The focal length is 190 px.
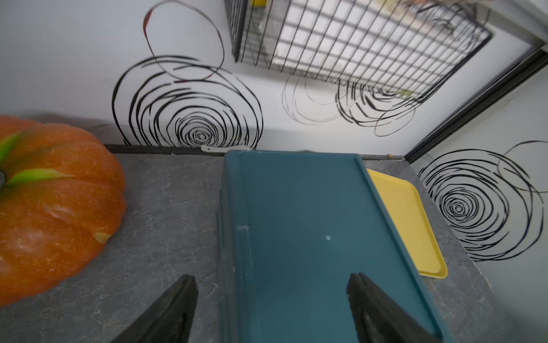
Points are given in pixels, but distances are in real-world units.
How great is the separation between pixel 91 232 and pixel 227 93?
311 mm

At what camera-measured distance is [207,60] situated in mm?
347

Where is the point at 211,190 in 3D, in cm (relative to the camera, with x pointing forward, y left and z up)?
(42.0, 13.2, -3.4)

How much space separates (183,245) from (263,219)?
243mm

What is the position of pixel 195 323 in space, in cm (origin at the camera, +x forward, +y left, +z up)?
(29.8, 11.9, -21.8)

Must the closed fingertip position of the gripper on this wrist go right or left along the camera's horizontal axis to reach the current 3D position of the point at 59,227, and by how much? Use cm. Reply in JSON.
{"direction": "left", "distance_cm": 24.2}

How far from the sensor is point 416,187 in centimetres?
63.9

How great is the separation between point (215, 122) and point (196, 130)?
0.157 feet

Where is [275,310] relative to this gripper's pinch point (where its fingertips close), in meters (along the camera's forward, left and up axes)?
(0.048, -0.002, -0.045)

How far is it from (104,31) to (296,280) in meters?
0.412

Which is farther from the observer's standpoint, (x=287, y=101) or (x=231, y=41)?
(x=287, y=101)

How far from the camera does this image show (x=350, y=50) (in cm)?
18.4

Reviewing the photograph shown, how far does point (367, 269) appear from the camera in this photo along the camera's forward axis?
0.603 ft

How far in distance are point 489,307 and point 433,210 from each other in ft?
0.798

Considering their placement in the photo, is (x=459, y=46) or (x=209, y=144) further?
(x=209, y=144)

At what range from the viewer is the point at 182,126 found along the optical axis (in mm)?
440

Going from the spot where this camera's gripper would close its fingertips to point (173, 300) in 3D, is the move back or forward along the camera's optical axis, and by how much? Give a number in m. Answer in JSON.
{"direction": "back", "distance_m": 0.021}

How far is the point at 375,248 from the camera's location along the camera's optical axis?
19.9 cm

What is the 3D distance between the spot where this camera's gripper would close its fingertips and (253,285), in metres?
0.060

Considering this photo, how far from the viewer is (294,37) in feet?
0.540

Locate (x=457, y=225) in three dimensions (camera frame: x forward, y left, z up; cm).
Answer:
(62.2, -60.2, -15.7)

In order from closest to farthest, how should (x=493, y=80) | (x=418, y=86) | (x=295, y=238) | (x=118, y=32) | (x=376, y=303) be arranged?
(x=376, y=303) → (x=295, y=238) → (x=418, y=86) → (x=118, y=32) → (x=493, y=80)

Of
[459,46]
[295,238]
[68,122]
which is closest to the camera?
[295,238]

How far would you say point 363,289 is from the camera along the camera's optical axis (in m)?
0.080

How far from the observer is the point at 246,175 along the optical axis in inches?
7.69

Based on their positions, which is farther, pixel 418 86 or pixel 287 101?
pixel 287 101

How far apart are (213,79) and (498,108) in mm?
769
